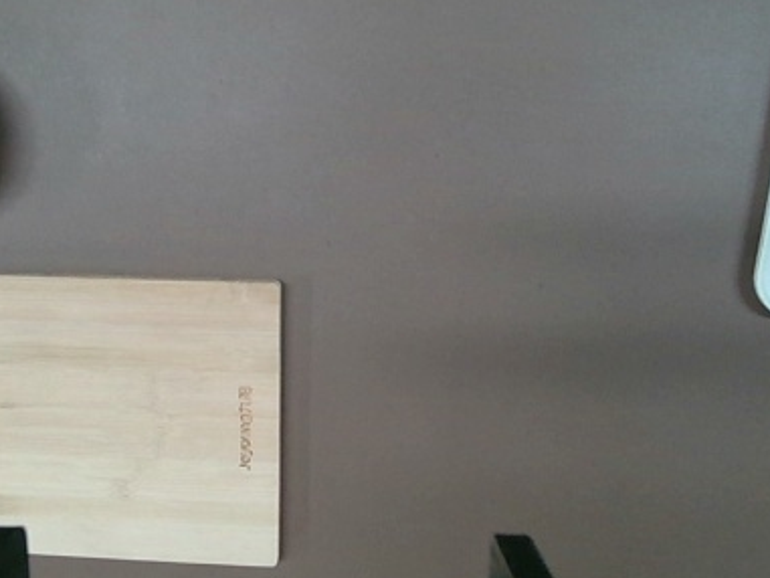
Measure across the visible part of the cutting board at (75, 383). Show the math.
Real size ≈ 23.7 cm
Edge pixels: (72, 555), (77, 278)
Apparent size = √((77 − 72)² + (555 − 278)²) = 277 px
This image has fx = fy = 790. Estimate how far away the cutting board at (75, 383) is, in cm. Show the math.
Distance = focal length × real size ÷ apparent size = 790 × 23.7 ÷ 277 = 67.6 cm
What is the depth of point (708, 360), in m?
0.609
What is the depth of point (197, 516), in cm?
64.5
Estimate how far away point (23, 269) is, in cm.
62.7
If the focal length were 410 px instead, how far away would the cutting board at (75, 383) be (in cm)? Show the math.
Distance = focal length × real size ÷ apparent size = 410 × 23.7 ÷ 277 = 35.1 cm
